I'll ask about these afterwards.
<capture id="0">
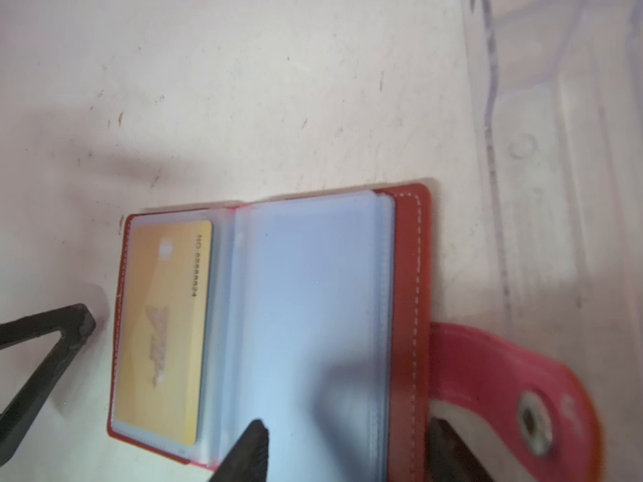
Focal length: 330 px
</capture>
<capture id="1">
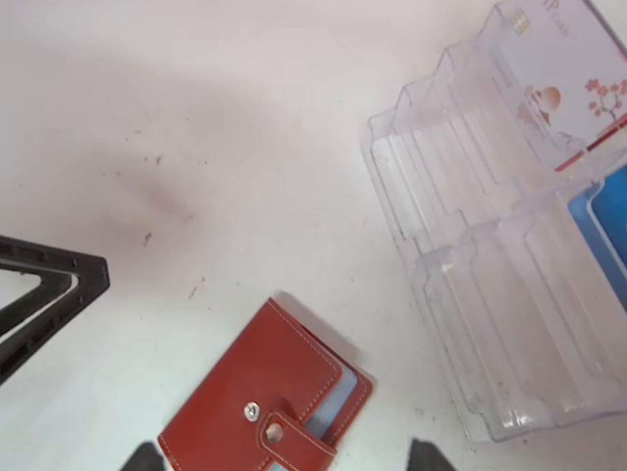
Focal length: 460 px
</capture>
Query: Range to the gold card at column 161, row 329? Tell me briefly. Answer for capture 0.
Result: About 14.8 centimeters from the camera.
